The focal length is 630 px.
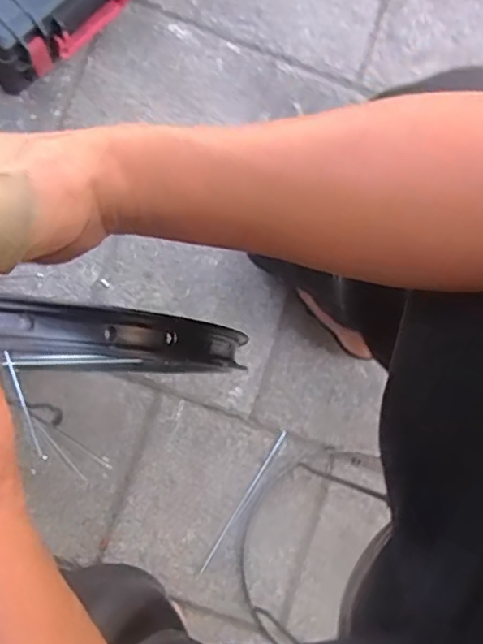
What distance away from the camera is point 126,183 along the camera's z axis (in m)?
0.29

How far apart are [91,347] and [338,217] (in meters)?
0.13

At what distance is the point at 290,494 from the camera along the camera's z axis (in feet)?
2.61

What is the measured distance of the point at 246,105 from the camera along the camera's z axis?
868mm

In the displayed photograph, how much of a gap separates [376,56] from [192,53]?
25.4 centimetres

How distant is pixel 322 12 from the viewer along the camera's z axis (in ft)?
3.00

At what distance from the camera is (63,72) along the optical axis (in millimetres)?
821

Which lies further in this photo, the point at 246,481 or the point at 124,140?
the point at 246,481

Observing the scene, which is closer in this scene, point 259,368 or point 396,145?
point 396,145

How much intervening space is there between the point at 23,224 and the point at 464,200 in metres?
0.19

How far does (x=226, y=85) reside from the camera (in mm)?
865

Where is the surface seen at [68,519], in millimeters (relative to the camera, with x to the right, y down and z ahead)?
(-208, 238, 719)

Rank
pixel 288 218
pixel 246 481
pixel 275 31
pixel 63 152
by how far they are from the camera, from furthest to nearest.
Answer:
pixel 275 31 → pixel 246 481 → pixel 288 218 → pixel 63 152

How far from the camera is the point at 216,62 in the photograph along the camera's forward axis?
0.87 meters

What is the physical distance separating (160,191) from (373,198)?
0.10m

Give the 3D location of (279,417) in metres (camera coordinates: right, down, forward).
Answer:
(0.045, 0.122, 0.807)

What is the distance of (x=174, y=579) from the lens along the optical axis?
73.9cm

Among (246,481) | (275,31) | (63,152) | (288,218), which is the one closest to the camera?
(63,152)

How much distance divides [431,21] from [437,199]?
0.77 meters

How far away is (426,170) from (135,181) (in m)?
0.13

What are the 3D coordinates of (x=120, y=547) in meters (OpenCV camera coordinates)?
(-0.147, 0.274, 0.731)

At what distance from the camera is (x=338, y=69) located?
2.964ft
